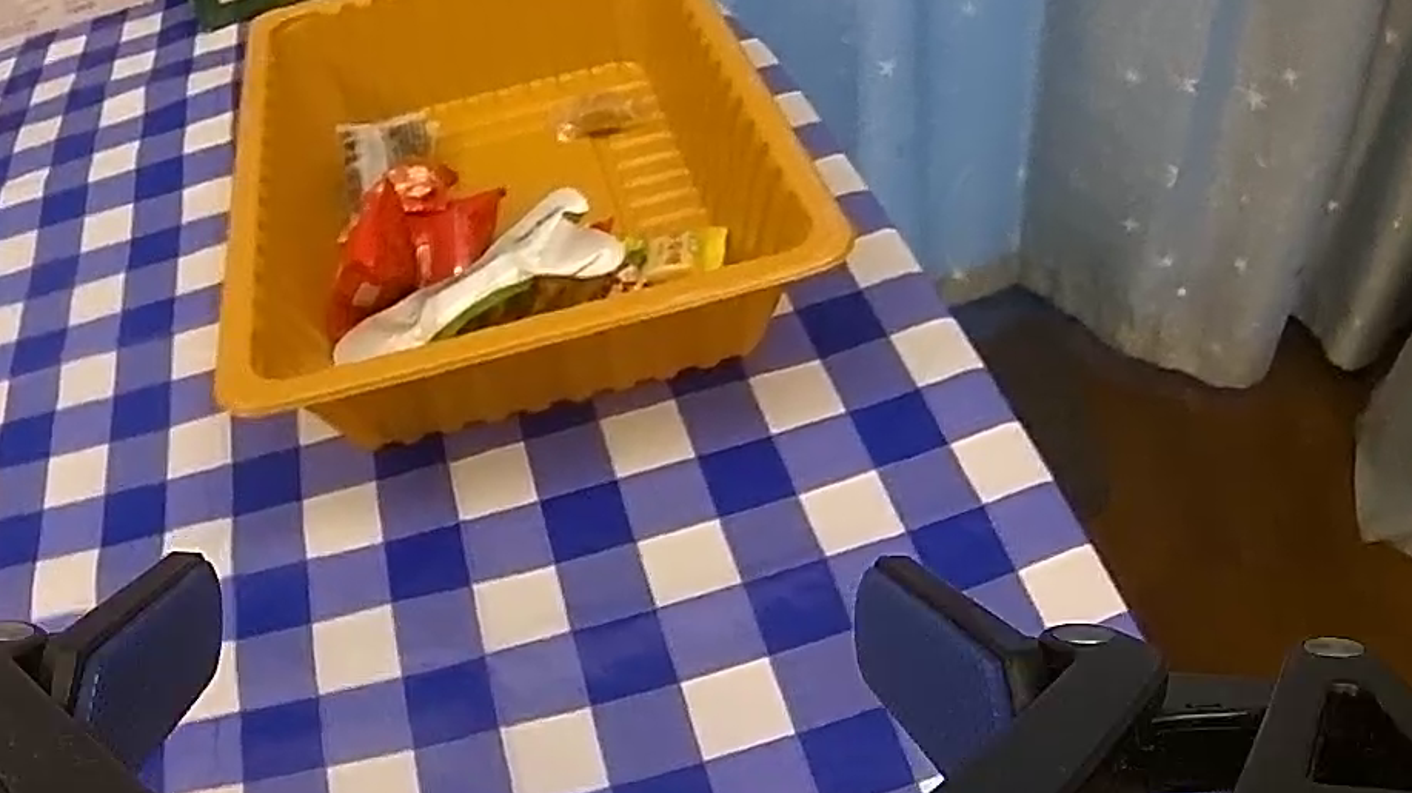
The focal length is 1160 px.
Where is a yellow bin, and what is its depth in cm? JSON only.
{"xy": [485, 46], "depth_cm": 56.5}
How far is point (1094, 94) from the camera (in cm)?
108.8
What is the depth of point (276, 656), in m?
0.361
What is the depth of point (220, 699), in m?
0.352
